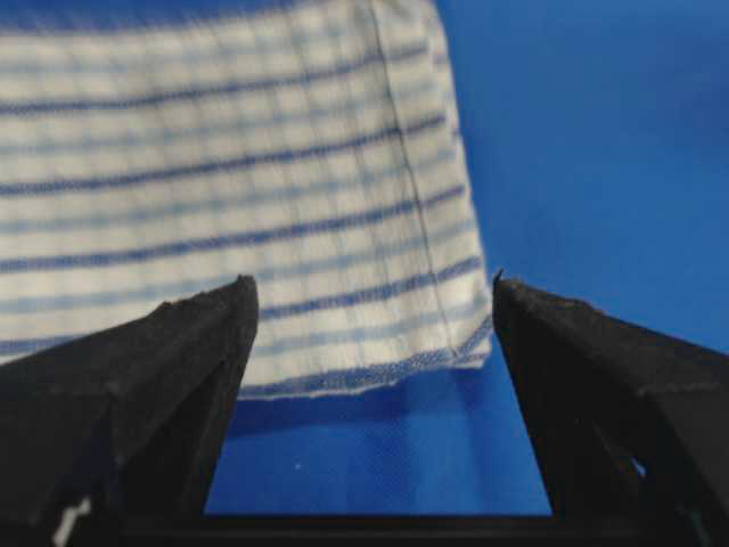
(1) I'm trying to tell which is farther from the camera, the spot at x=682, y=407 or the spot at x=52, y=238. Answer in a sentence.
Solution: For the spot at x=682, y=407 versus the spot at x=52, y=238, the deeper object is the spot at x=52, y=238.
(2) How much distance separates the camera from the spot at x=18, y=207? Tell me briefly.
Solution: From the lens, the spot at x=18, y=207 is about 245mm away.
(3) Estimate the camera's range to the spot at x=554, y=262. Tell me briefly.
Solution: From the lens, the spot at x=554, y=262 is about 261mm away.
